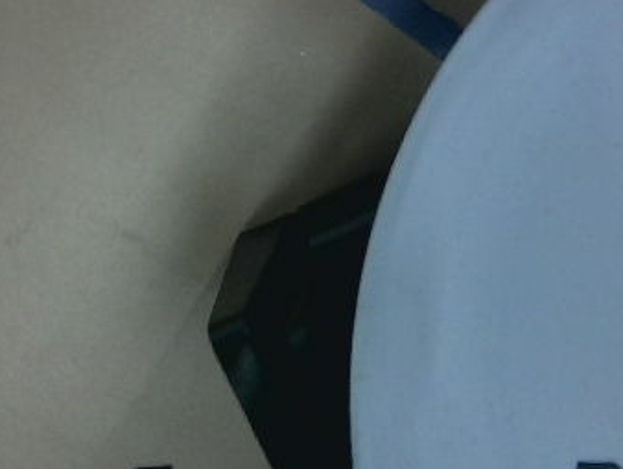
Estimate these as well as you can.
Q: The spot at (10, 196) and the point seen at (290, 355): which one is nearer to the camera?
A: The point seen at (290, 355)
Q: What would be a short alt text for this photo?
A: Pale round object over a black object on a beige surface
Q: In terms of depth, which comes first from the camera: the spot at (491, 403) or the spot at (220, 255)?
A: The spot at (491, 403)
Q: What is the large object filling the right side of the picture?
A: It is a smooth, pale, round-edged object that looks like a plate or dish.
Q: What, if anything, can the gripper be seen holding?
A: Nothing that can be seen
